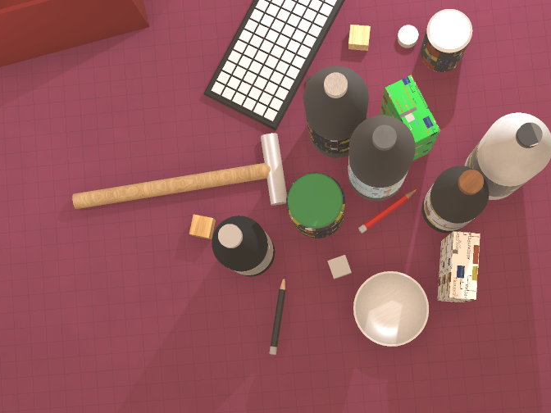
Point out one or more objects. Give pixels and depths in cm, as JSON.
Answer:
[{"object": "block", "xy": [359, 37], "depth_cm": 156.5}, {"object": "cube", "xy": [202, 226], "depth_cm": 154.6}, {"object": "bowl", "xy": [391, 308], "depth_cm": 154.0}, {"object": "jar", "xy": [316, 205], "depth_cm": 142.1}]

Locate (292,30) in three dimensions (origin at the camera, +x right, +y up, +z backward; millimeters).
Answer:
(27, 280, -1588)

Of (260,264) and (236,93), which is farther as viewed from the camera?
(236,93)

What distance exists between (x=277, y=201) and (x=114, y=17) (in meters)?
0.381

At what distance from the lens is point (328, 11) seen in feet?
5.208

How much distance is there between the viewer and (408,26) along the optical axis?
1573 millimetres

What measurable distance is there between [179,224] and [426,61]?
1.521 ft

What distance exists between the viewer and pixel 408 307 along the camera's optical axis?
153.8 cm

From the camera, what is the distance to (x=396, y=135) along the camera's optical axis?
1260mm

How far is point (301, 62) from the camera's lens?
5.186 feet

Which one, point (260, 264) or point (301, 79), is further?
point (301, 79)

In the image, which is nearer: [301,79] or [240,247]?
[240,247]

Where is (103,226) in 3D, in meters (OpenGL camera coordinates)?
(-0.275, -0.032, -1.588)

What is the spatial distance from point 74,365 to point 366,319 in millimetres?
464

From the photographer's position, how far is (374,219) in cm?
155.2

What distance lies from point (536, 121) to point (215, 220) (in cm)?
52.6

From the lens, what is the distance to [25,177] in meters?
1.606

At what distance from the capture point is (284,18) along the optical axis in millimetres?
1591
